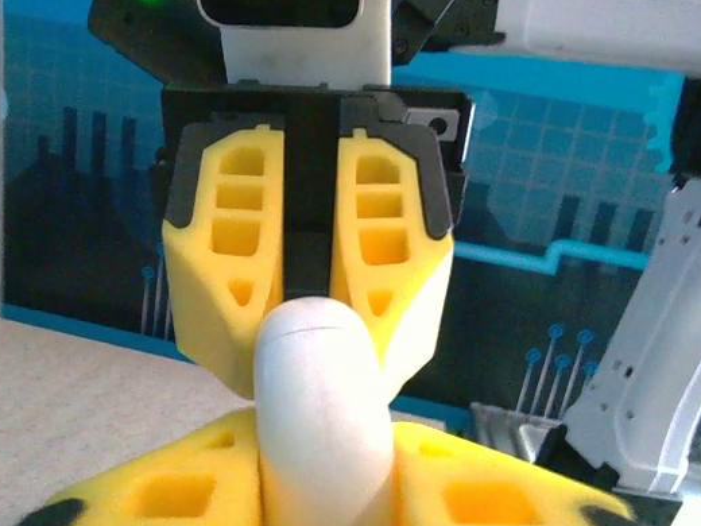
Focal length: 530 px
what is distance between the spot at pixel (x=481, y=398) and the case at (x=322, y=418)
[millimetres]
Answer: 685
Work out how much farther the spot at pixel (x=488, y=265) lies from the camera than the case at (x=322, y=418) does. [millimetres]
Answer: 598
Can you tell how far the spot at pixel (x=85, y=367) is from the camera? [millimetres]
Answer: 629
Which sits closer to the camera, the spot at pixel (x=436, y=390) or the spot at pixel (x=123, y=449), in this frame?
Answer: spot at pixel (x=123, y=449)
For this image, determine the depth of the spot at pixel (x=388, y=451). [millimetres]
Answer: 74
I want to know how far the spot at pixel (x=488, y=265) is from the spot at pixel (x=314, y=335). [millimetres]
Answer: 616
Compute the depth of the spot at pixel (x=314, y=335) in camera coordinates. [millimetres]
Answer: 79
